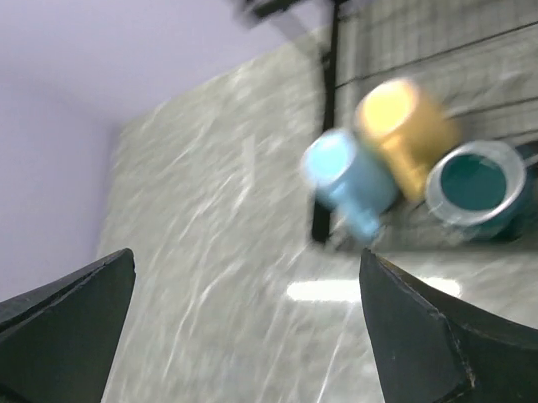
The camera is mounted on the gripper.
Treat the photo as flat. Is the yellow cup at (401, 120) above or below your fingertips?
In the photo, the yellow cup at (401, 120) is above the fingertips.
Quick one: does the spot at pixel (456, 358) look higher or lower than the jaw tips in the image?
In the image, the spot at pixel (456, 358) appears lower than the jaw tips.
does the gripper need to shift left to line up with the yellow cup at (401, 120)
nope
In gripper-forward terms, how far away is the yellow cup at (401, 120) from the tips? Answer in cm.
22.7cm in the pointing direction.
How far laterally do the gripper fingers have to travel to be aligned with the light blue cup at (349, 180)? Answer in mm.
Estimate: 98mm right.
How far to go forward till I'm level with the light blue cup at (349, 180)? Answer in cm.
About 20.7cm, forward only.
